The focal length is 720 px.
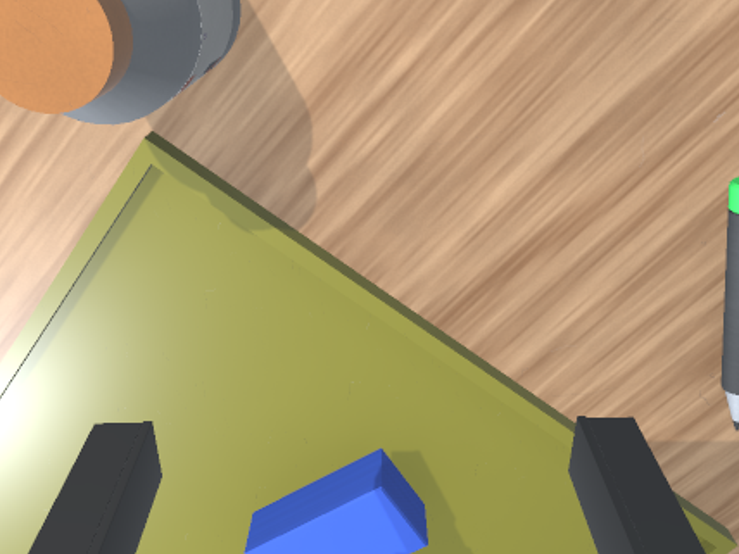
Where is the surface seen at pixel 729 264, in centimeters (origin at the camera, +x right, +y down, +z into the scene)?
(13.2, -0.4, 26.3)

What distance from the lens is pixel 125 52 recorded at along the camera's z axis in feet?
0.505

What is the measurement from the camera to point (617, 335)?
11.22 inches

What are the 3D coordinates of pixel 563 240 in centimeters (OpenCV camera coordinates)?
(7.3, -1.4, 26.8)

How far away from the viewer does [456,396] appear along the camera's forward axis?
0.963ft

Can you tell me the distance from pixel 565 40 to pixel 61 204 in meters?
0.187

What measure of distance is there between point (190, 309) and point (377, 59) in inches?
4.62

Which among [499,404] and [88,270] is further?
[499,404]

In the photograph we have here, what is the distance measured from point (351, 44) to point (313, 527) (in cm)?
18.6

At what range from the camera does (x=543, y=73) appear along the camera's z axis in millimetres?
243

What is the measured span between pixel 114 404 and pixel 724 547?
272mm

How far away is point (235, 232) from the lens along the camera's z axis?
10.41 inches

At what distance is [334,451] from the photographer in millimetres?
306

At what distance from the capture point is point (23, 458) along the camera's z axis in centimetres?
30.8

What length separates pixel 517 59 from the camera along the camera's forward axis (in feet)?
0.792
